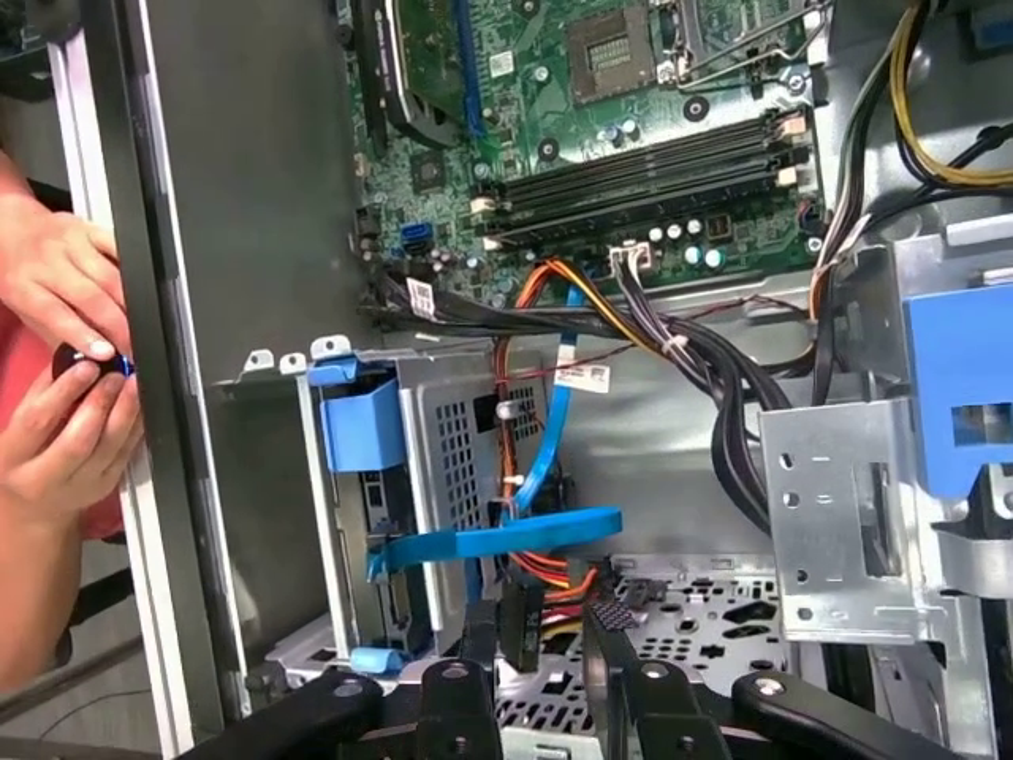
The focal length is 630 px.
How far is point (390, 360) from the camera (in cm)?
22.7
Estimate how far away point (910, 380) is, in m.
0.15
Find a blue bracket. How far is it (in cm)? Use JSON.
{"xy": [958, 331], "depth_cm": 13.7}
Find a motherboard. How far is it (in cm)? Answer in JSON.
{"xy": [532, 130], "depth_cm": 33.2}
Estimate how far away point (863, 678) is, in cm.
17.7
